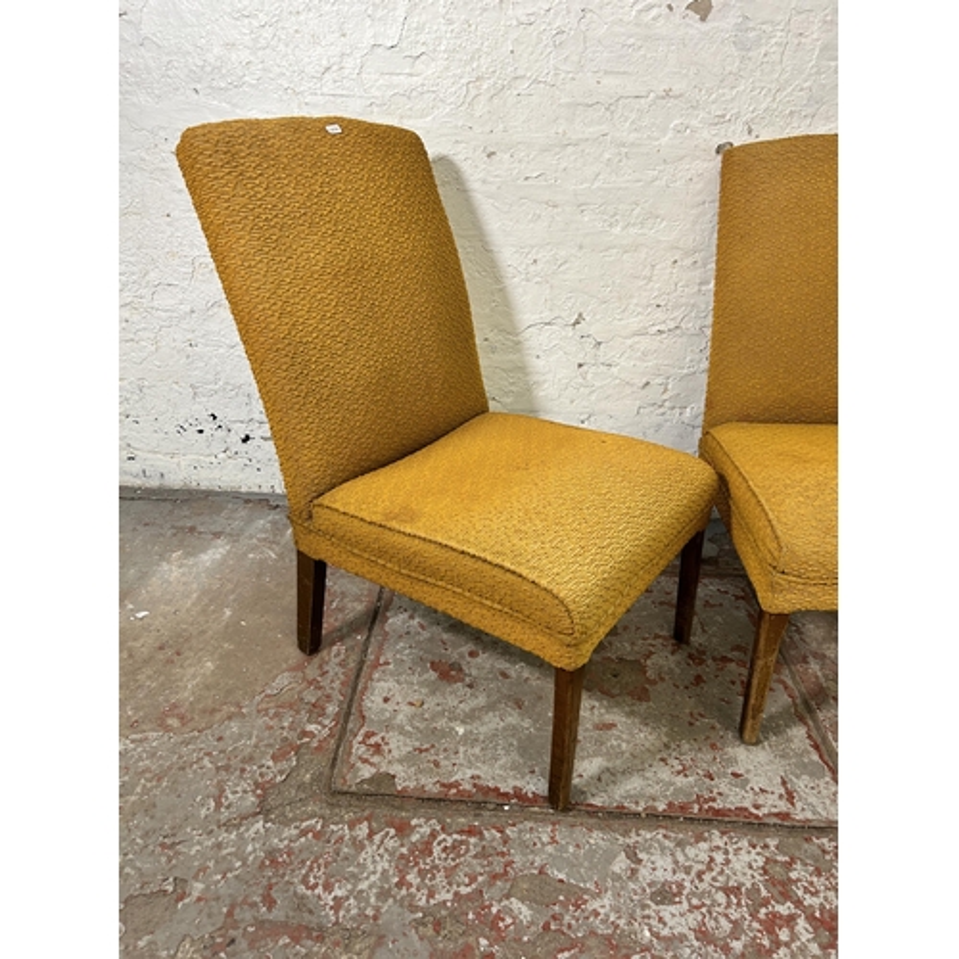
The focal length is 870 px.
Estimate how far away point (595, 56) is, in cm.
148.0
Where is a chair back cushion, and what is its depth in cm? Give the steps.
Location: (338, 290)
Opposite edges: (280, 121), (396, 459)
Apparent size = √((396 - 280)² + (459 - 121)²) = 357 px
Real size ≈ 52.9 cm
Distance = focal length × real size / apparent size = 870 × 52.9 / 357 = 128.9 cm
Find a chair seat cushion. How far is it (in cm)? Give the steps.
Location: (520, 528)
Opposite edges: (298, 532), (704, 524)
Apparent size = √((704 - 298)² + (532 - 524)²) = 406 px
Real size ≈ 56.4 cm
Distance = focal length × real size / apparent size = 870 × 56.4 / 406 = 120.9 cm
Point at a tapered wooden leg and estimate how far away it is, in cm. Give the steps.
Location: (564, 735)
Opposite edges: (557, 810), (570, 672)
Apparent size = √((570 - 557)² + (810 - 672)²) = 139 px
Real size ≈ 18.7 cm
Distance = focal length × real size / apparent size = 870 × 18.7 / 139 = 117.0 cm
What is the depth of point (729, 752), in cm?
132.9
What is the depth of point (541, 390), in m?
1.773
